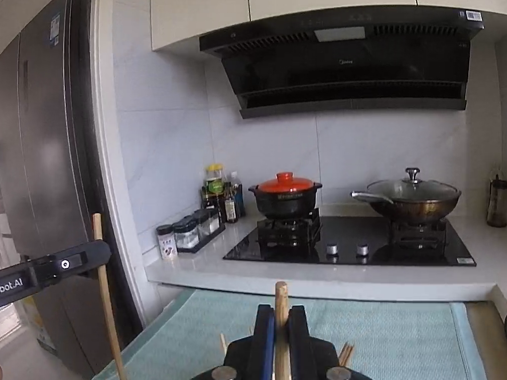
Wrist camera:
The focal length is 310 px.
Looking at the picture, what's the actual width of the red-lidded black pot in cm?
22.1 centimeters
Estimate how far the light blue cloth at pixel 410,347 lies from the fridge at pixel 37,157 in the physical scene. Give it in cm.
138.2 centimeters
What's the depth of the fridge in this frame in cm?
91.1 centimeters
